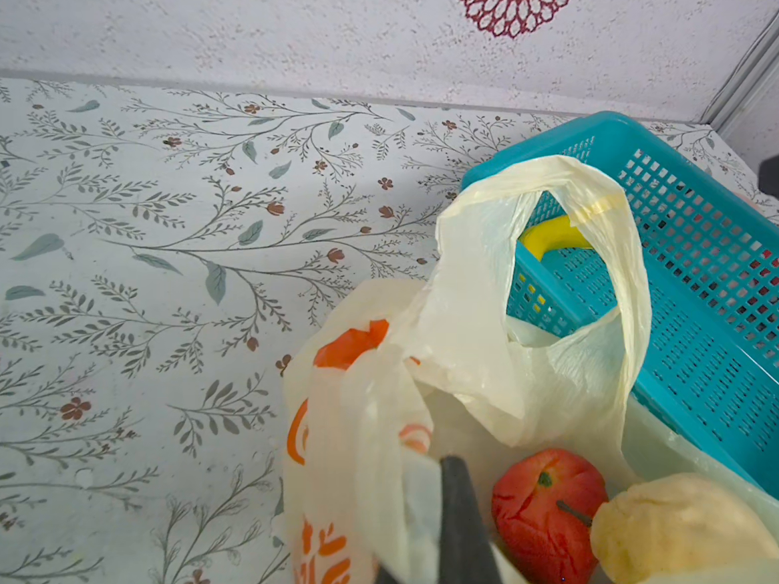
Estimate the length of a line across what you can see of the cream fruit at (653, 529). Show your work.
True span: about 7.0 cm
Edge pixels: (590, 541), (753, 511)
Apparent span = sqrt((753 - 590)^2 + (541 - 511)^2) = 166 px
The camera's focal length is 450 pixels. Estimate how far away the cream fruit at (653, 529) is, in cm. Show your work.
Depth = focal length * true span / apparent span = 450 * 7.0 / 166 = 19.0 cm
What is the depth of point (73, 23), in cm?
45.6
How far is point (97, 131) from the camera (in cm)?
42.4
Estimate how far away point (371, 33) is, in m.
0.553
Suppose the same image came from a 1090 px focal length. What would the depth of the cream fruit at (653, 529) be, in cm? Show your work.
Depth = focal length * true span / apparent span = 1090 * 7.0 / 166 = 46.0 cm
